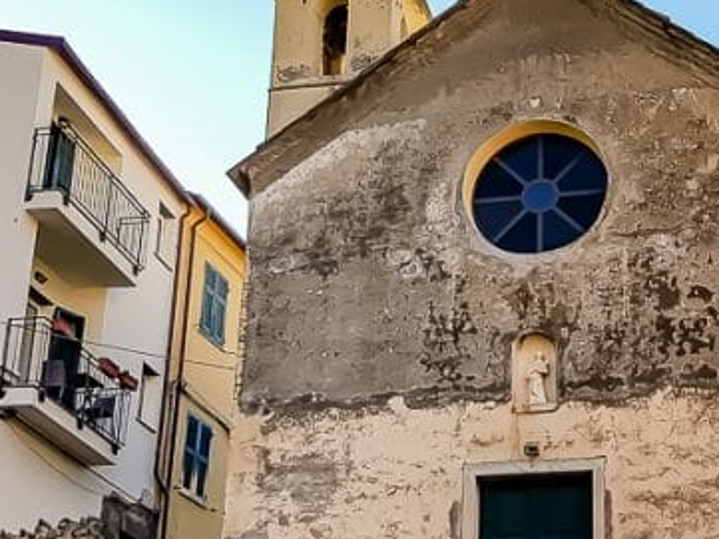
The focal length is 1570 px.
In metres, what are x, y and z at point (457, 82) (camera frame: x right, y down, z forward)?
(1.02, -1.94, 16.37)

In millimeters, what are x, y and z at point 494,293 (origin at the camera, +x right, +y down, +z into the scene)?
(1311, 229, 15240)

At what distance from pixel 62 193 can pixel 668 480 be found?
435 inches

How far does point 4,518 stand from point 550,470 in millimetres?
9228

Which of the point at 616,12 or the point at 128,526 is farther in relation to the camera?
the point at 128,526

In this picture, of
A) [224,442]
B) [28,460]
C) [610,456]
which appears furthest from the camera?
[224,442]

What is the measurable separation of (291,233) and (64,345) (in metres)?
7.93

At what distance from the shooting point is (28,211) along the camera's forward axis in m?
22.2

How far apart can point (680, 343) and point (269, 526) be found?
424cm

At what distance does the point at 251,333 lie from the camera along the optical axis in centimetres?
1597

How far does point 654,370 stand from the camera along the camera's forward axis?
47.3 feet

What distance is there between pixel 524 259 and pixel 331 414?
240 cm

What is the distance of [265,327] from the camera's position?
15.9m

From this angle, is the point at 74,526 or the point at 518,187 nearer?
the point at 518,187

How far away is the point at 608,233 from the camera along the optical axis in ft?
49.7

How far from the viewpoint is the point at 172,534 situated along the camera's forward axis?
84.1 feet

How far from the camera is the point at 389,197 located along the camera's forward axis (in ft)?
52.7

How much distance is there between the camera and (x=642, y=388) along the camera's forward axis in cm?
1440

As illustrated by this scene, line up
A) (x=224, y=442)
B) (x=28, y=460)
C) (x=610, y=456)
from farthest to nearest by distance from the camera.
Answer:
(x=224, y=442) → (x=28, y=460) → (x=610, y=456)

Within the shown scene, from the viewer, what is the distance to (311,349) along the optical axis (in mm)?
15629

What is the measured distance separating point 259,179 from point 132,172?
9567 mm

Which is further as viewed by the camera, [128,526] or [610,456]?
[128,526]

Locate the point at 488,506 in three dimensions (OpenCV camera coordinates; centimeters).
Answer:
(120, 221, 1459)
